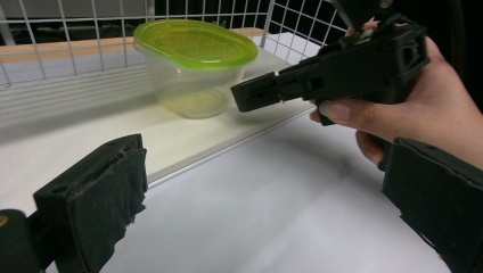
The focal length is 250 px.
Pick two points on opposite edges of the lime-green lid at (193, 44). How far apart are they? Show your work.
True size ≈ 10.3 cm
Edge pixels: (135, 37), (257, 53)
Apparent size = √((257 - 135)² + (53 - 37)²) = 123 px
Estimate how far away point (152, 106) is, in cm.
23.6
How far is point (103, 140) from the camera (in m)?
0.190
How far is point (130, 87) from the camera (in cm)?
25.4
